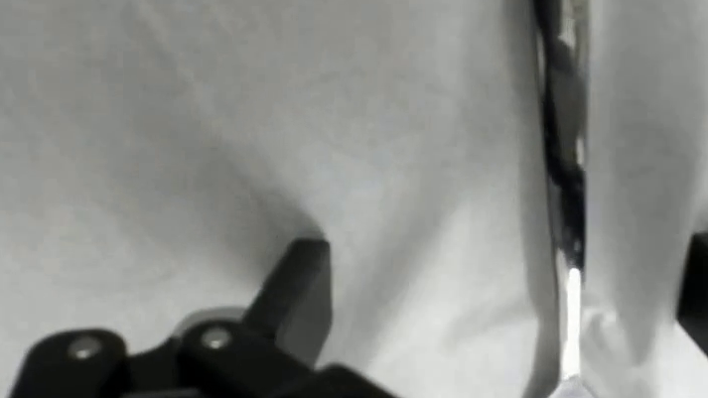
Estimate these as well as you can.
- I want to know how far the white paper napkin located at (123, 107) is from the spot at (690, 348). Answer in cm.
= 13.4
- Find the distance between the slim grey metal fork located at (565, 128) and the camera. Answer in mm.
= 148
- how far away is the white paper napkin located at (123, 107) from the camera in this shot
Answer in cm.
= 14.5
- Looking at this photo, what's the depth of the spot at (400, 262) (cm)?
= 15.6
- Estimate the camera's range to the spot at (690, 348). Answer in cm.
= 16.5
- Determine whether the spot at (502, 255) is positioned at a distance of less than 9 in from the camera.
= Yes.
